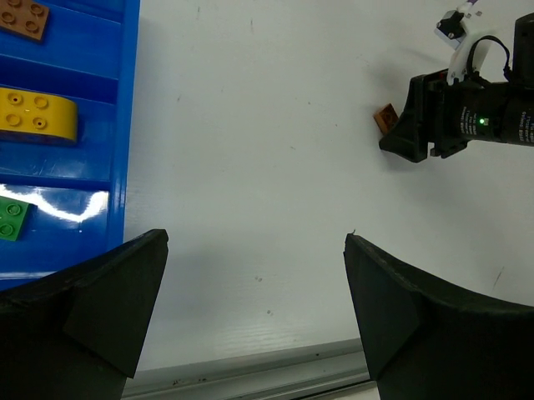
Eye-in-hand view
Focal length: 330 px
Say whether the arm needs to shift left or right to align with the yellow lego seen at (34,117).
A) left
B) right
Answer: A)
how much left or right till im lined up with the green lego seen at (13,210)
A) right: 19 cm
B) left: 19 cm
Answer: B)
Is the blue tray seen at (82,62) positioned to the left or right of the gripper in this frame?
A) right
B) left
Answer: B)
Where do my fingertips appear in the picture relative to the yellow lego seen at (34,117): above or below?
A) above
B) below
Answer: B)
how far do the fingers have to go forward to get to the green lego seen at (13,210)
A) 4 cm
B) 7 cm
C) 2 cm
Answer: B)
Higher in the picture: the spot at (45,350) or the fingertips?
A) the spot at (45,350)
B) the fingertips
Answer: B)
